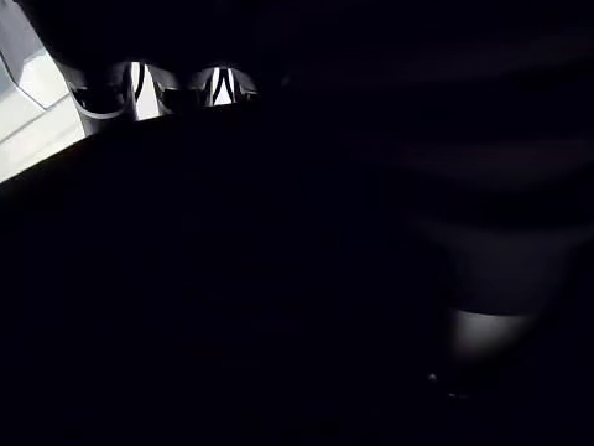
Input: Need depth of point (482, 294) from the camera.
A: 7.8 cm
B: 5.3 cm
C: 3.7 cm
Output: A
Input: How distant is point (470, 253) from point (459, 268)?
Output: 0.4 cm.
Input: Say the depth of point (493, 273).
A: 19.2 cm
B: 7.4 cm
C: 11.9 cm
D: 30.9 cm
Output: B
Input: Estimate how far point (437, 243) lies from point (493, 273) in the physical scene.
Output: 1.1 cm.
Input: So how far away from us is point (459, 268) in this picture?
A: 7.7 cm
B: 5.5 cm
C: 10.8 cm
D: 15.2 cm
Output: A
